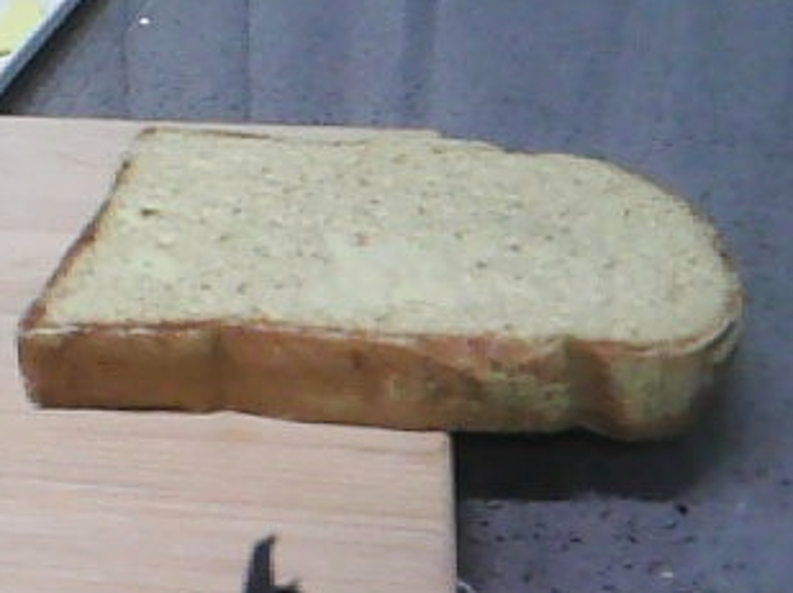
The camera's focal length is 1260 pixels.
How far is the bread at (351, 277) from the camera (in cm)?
25.9
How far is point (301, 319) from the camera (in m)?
0.246
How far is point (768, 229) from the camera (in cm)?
36.3
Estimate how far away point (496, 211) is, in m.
0.294
